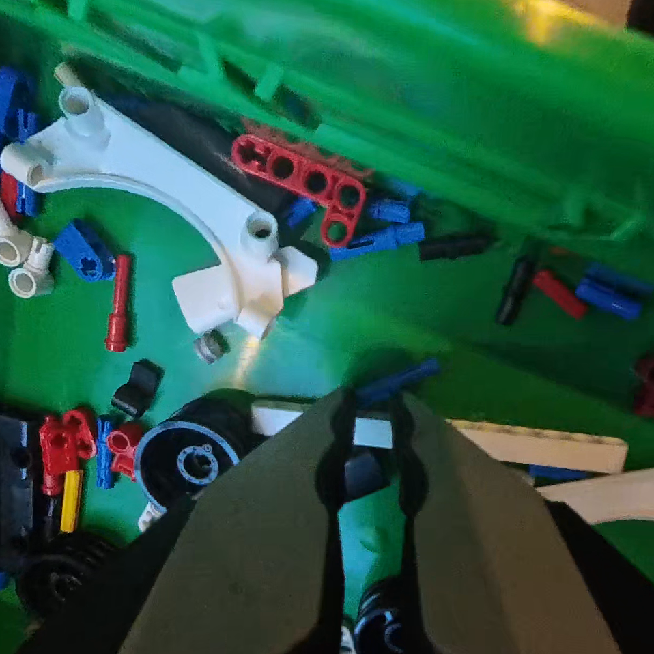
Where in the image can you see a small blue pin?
[397, 381]

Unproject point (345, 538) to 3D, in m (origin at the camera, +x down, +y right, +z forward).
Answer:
(0.069, 0.006, 0.163)

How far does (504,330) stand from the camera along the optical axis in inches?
5.69

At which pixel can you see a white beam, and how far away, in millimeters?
(536,442), 138 millimeters

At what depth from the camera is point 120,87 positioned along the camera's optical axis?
149 millimetres

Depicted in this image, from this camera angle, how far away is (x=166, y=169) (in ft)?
0.478

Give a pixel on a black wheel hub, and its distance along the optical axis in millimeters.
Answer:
[189, 457], 150 millimeters

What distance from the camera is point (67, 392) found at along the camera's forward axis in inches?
6.74

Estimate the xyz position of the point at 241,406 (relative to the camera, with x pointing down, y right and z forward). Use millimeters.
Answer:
(26, -24, 159)

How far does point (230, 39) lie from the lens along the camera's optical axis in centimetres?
7.0

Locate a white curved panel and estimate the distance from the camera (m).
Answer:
(146, 177), 0.149 m

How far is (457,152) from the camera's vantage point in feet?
0.234

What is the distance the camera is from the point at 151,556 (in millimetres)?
81

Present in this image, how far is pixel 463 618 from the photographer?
0.215 ft

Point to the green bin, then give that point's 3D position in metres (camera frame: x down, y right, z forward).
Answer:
(429, 78), at (-0.021, 0.010, 0.055)

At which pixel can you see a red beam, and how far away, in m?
(301, 177), 0.136 m
